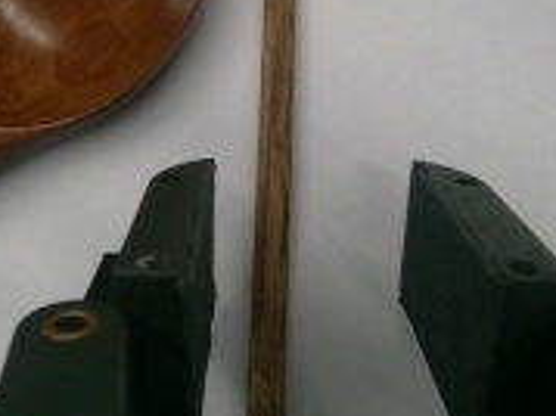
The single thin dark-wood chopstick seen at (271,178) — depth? Around 12 centimeters
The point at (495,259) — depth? Around 7 centimeters
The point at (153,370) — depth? Around 7 centimeters
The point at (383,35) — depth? Around 14 centimeters
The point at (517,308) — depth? Around 7 centimeters
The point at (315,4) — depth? Around 14 centimeters
